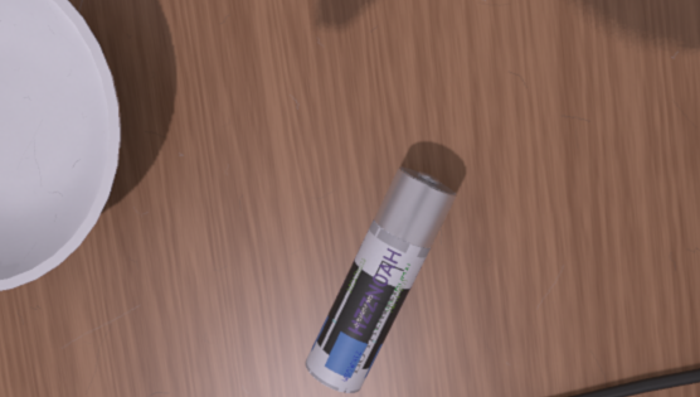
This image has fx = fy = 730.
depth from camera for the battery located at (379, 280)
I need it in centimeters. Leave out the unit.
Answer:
20
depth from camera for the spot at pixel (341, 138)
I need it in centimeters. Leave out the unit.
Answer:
22
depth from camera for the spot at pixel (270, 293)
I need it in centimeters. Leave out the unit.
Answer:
23
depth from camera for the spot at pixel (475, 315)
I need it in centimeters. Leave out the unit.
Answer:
22
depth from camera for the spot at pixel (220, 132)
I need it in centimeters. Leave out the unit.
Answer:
22
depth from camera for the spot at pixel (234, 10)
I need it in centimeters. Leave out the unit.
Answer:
22
